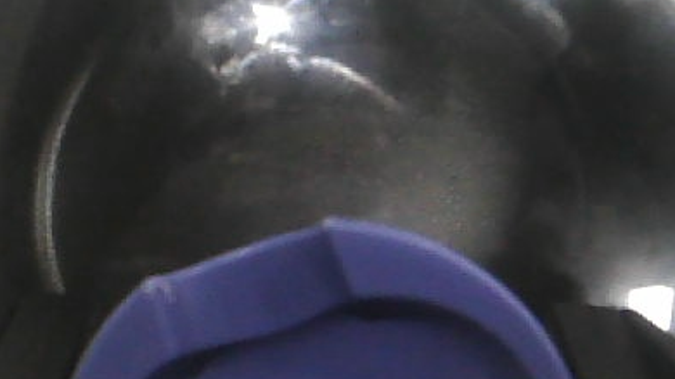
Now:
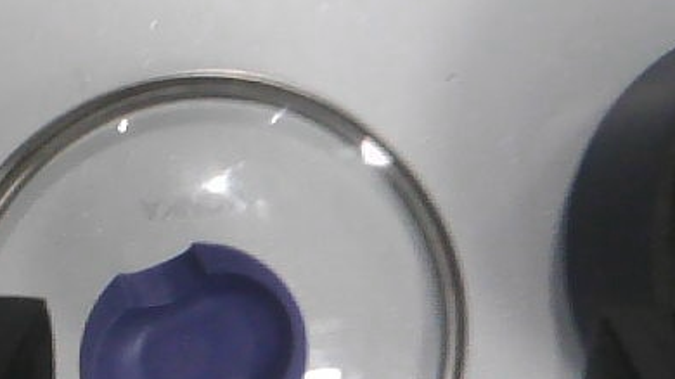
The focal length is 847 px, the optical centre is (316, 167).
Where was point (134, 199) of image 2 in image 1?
out of view
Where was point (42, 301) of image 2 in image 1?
on the gripper
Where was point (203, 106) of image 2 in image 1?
out of view
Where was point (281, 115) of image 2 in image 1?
out of view
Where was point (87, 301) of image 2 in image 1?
out of view
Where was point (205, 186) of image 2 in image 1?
out of view
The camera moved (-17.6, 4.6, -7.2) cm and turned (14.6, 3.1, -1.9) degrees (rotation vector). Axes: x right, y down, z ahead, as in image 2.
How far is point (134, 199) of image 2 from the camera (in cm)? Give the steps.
In image 1: out of view, so can't triangulate
Depth by eye: about 28.7 cm
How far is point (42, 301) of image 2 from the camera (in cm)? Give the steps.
In image 1: it moves with the camera, so can't triangulate
Depth by eye: about 10.3 cm
